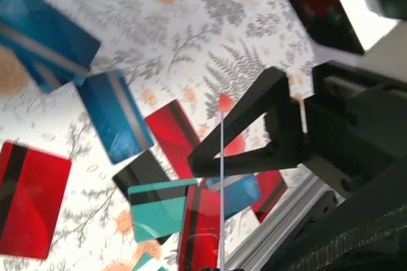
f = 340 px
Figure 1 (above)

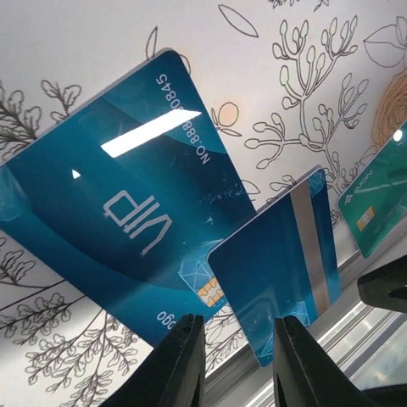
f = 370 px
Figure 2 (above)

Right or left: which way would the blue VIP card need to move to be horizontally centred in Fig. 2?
right

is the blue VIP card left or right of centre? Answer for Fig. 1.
left

